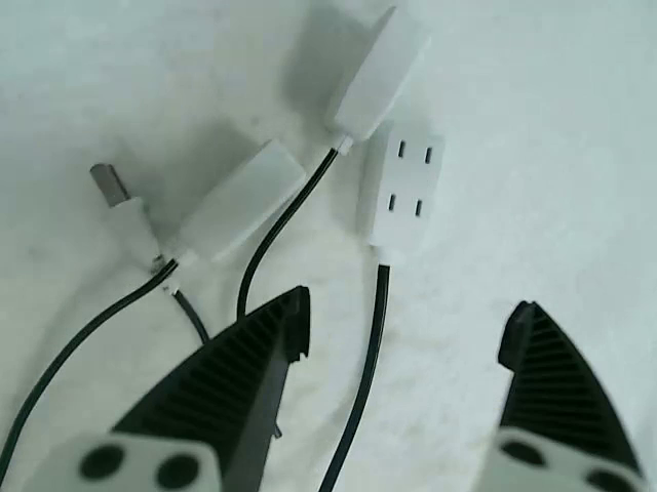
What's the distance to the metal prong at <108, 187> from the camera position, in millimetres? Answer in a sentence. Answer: In camera coordinates, the metal prong at <108, 187> has a depth of 194 mm.
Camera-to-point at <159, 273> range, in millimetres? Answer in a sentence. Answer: Judging by eye, the point at <159, 273> is 196 mm from the camera.
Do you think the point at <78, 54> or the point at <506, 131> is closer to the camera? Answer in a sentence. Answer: Looking at the point at <78, 54> and the point at <506, 131>, the camera sits closer to the point at <78, 54>.
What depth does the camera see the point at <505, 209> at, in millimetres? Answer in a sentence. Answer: The range from the camera to the point at <505, 209> is 242 mm.
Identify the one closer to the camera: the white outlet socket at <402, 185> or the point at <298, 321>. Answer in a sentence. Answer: Of the white outlet socket at <402, 185> and the point at <298, 321>, the shallower in depth is the point at <298, 321>.
